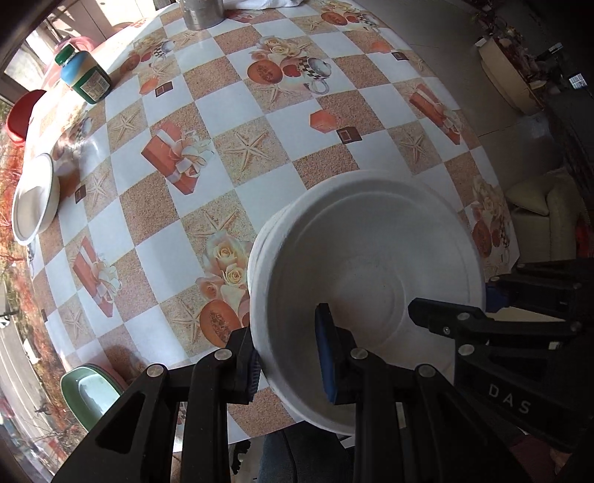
(1) Where in the image do you see the round table, and how far from the camera (in cm)?
Solution: (237, 111), 20.8 cm
